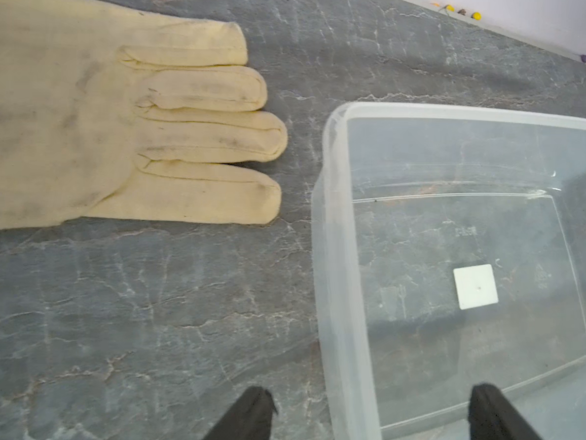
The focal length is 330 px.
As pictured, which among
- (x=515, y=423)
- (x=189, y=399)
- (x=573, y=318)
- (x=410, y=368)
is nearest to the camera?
(x=515, y=423)

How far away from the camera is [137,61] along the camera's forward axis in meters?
0.229

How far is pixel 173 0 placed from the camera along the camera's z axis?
255 millimetres

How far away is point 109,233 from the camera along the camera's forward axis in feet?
0.702

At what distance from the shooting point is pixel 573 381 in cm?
24.7

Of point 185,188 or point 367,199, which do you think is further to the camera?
point 367,199

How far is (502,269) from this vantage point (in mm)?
259

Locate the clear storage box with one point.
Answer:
(323,281)

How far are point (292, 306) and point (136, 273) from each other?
0.296 feet

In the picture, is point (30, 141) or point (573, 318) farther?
point (573, 318)

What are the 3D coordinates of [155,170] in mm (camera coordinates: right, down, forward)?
(-78, -28, 217)

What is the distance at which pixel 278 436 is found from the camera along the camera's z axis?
8.04 inches

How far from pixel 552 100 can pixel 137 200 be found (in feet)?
1.348

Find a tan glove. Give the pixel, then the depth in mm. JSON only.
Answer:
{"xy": [66, 129], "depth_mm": 213}

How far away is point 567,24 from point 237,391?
497 millimetres

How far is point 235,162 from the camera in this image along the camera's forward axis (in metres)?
0.227

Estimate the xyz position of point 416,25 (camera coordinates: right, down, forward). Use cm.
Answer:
(11.9, -17.6, 30.1)

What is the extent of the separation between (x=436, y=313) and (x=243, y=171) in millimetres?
170

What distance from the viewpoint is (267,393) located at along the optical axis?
9.8 centimetres
